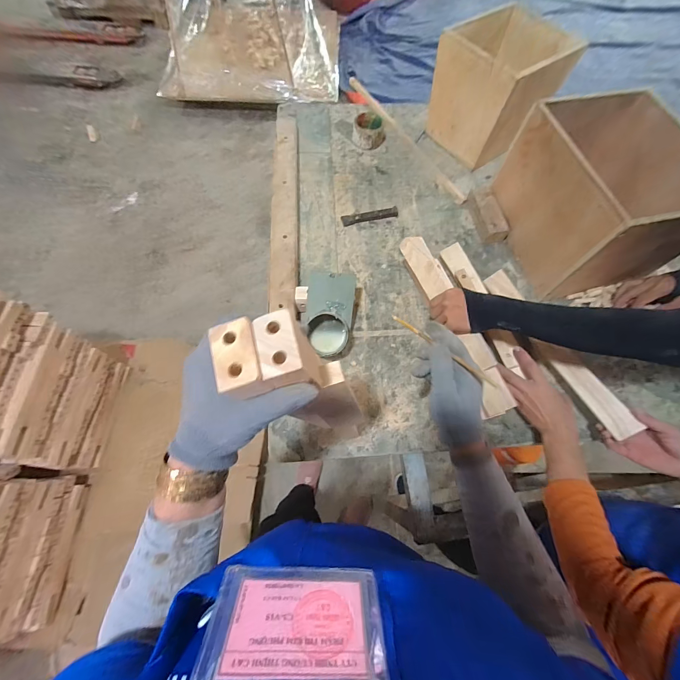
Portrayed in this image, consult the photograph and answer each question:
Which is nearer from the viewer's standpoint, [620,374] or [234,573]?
[234,573]

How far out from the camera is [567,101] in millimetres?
604

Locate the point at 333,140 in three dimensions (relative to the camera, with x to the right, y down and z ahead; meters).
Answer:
(-0.017, -0.574, 0.904)

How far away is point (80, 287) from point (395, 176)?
166.2cm

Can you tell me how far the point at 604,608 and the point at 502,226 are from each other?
2.320ft

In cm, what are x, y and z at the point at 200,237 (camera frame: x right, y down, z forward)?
(-77.8, -57.5, 178.5)

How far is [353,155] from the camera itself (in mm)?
880

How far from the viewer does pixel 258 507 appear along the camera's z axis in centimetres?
122.7

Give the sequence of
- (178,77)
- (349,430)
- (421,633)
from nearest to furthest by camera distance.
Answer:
(421,633)
(349,430)
(178,77)

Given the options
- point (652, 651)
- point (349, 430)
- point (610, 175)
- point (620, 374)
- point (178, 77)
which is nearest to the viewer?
point (652, 651)

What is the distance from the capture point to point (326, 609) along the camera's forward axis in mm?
196

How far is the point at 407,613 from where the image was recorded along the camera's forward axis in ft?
0.698

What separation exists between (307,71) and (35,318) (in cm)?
218.8

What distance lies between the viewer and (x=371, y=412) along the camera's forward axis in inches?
23.48

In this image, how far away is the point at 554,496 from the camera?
1.374 feet

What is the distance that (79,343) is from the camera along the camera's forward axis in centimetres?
108.1

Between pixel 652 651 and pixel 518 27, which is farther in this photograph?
pixel 518 27

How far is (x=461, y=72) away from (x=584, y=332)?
70.0cm

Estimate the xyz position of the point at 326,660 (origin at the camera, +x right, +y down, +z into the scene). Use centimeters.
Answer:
(-0.7, 17.4, 17.2)

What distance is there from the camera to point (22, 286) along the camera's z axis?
1640mm

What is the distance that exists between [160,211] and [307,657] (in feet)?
7.215

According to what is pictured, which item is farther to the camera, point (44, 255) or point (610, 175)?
point (44, 255)

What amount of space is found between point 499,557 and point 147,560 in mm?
329
